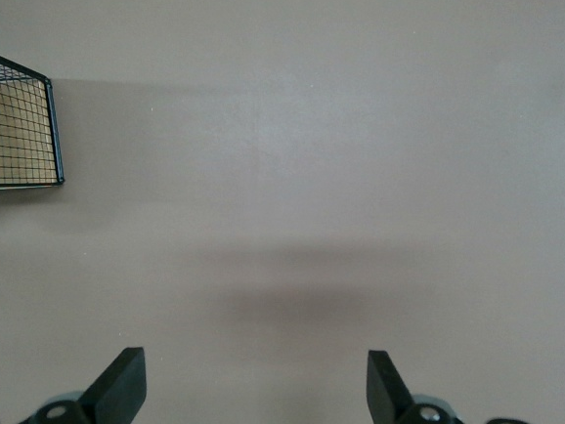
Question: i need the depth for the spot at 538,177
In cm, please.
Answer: 56 centimeters

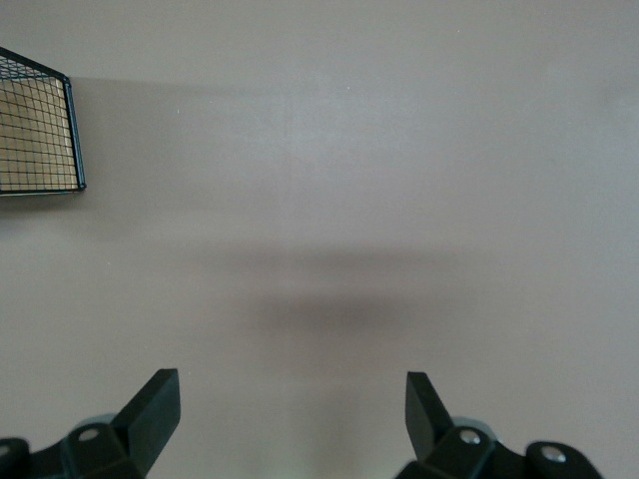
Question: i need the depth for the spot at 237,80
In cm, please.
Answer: 52 centimeters

